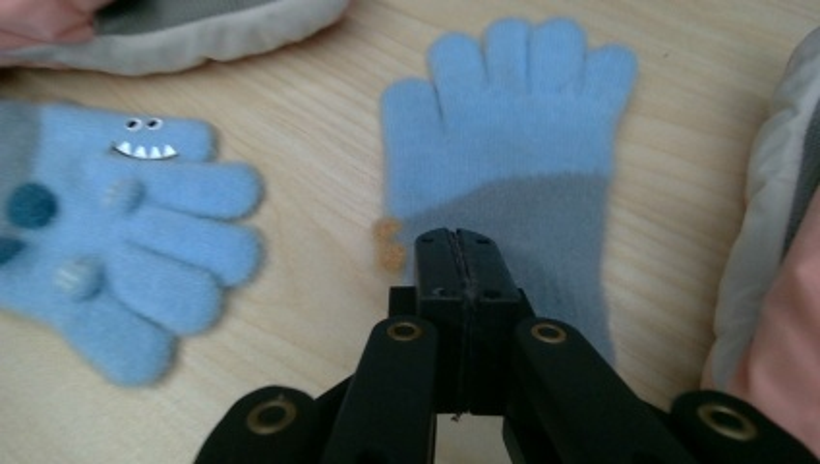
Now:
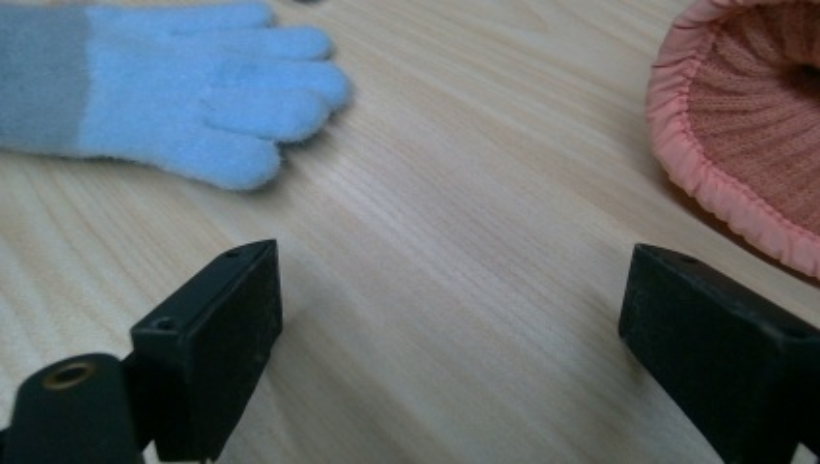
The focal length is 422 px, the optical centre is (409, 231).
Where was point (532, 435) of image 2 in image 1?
out of view
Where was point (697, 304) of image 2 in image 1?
on the gripper
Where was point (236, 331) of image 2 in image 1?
on the gripper
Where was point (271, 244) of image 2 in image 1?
on the gripper
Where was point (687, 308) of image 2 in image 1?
on the gripper
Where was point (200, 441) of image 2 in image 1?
on the gripper
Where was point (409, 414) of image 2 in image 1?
out of view
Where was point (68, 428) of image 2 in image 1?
on the gripper
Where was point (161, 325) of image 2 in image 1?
on the gripper
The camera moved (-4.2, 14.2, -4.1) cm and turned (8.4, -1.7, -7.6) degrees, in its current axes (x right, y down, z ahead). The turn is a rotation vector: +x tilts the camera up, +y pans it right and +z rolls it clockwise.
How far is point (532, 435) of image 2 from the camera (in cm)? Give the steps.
Match in image 1: out of view, so can't triangulate
Estimated depth ~ 9.0 cm
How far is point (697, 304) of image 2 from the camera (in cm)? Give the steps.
Match in image 1: it moves with the camera, so can't triangulate
Estimated depth ~ 6.6 cm
